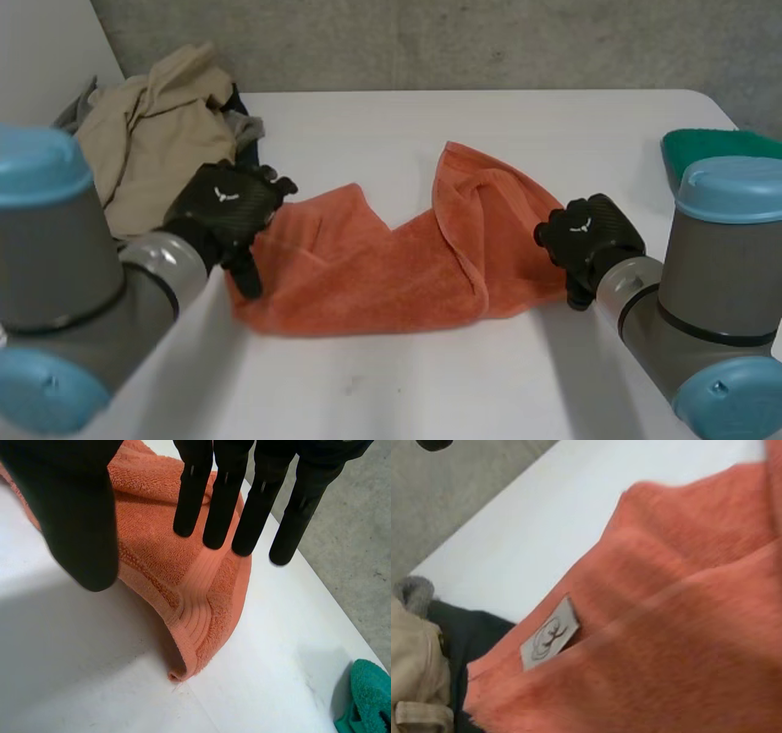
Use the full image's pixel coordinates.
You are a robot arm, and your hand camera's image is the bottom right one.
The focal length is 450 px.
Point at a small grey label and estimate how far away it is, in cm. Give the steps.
Location: (549, 635)
Opposite edges: (524, 667), (574, 611)
Size in pixels = √((574 - 524)² + (667 - 611)²) = 75 px
True size ≈ 4.9 cm
Distance = focal length · true size / size in pixels = 450 · 4.9 / 75 = 29.4 cm
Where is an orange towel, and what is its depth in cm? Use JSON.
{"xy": [722, 650], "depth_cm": 19.4}
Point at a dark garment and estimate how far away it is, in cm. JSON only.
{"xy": [477, 630], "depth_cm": 36.1}
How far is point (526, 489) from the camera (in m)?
0.606
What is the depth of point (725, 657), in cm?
19.2
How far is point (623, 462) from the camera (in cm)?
47.8
